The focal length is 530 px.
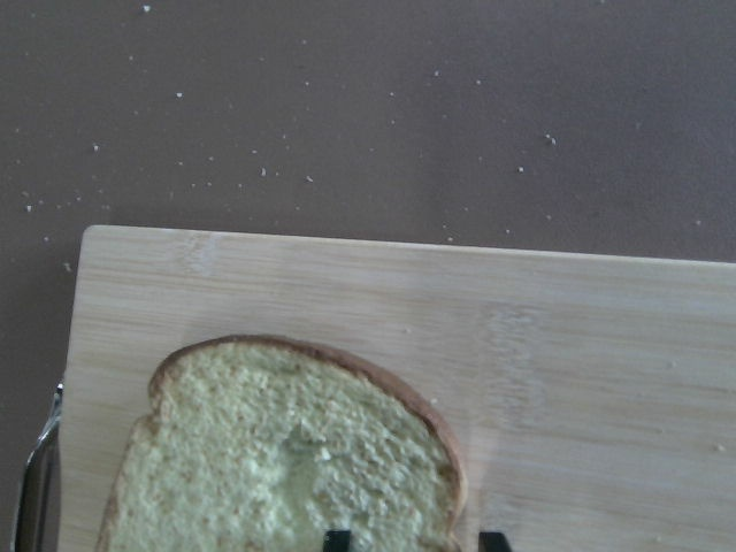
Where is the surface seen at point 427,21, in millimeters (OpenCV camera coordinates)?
(21, -93, 196)

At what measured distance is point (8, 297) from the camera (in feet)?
0.76

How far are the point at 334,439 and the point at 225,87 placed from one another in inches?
5.67

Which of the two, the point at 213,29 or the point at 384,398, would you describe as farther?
the point at 213,29

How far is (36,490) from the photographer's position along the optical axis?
0.22 m

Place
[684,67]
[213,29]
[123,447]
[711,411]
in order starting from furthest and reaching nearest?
[213,29] → [123,447] → [684,67] → [711,411]

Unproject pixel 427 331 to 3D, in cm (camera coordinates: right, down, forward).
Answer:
(1.9, 1.9, 17.1)

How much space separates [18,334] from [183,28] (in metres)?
0.15

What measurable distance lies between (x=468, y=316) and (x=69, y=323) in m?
0.17

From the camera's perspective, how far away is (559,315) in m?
0.16

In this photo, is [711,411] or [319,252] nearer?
[711,411]

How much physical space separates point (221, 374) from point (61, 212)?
0.394 ft

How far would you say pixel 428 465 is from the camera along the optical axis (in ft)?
0.50

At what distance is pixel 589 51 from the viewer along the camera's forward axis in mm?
181

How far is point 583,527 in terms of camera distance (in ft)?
0.51

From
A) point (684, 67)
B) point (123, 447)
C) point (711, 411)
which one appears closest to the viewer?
point (711, 411)

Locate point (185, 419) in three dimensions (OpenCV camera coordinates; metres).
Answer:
(-0.058, 0.046, 0.169)

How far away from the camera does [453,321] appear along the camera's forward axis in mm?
170

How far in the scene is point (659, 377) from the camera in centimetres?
15.4

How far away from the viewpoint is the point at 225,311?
18.9cm

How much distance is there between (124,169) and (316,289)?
0.347 feet

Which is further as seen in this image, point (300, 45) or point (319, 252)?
point (300, 45)
